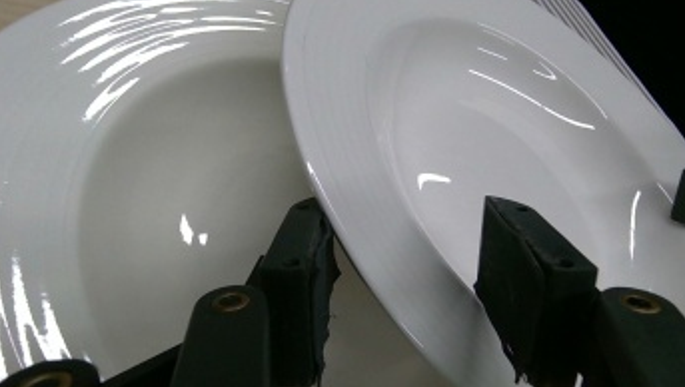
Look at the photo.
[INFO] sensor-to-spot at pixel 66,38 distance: 0.125 m.
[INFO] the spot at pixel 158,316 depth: 0.124 m.
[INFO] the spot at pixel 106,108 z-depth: 0.124 m.
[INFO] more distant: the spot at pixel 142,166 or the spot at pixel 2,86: The spot at pixel 142,166.
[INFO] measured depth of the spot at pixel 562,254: 0.071 m.
